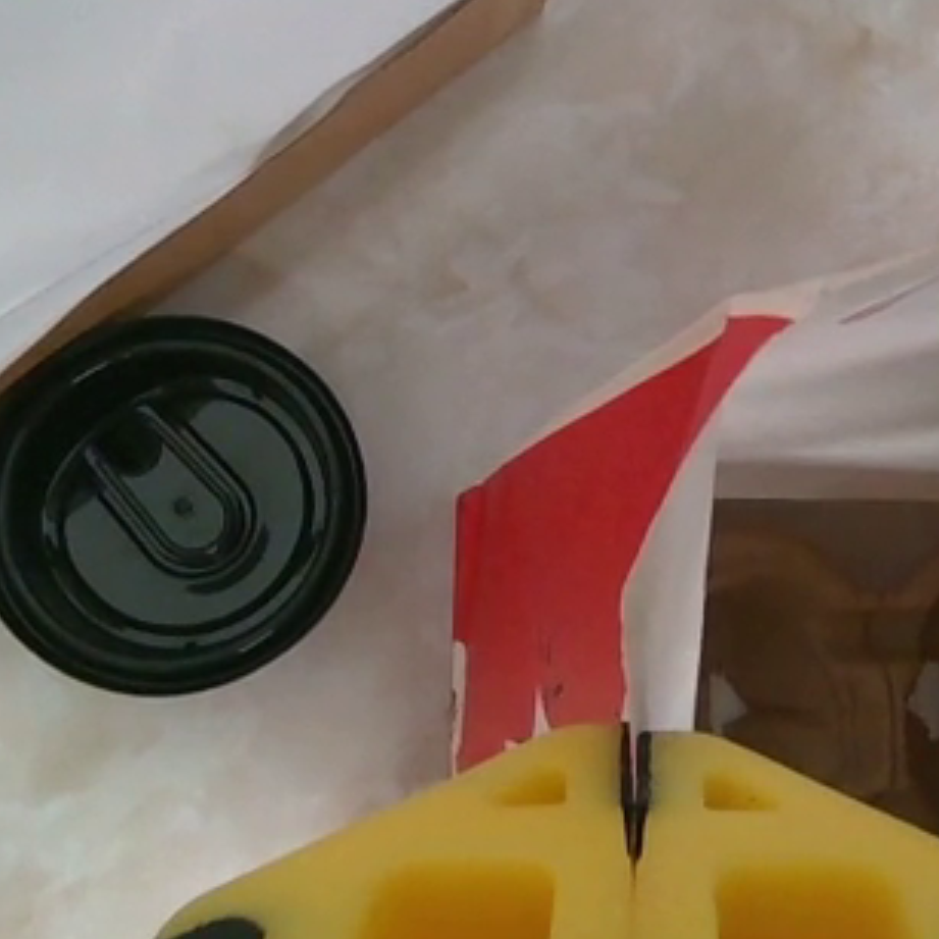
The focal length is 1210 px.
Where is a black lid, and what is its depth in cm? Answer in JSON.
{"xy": [169, 475], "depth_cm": 29.4}
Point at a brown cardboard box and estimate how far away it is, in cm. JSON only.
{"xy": [509, 1], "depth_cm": 32.6}
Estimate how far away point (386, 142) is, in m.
0.345
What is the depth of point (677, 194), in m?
0.361
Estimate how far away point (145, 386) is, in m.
0.294
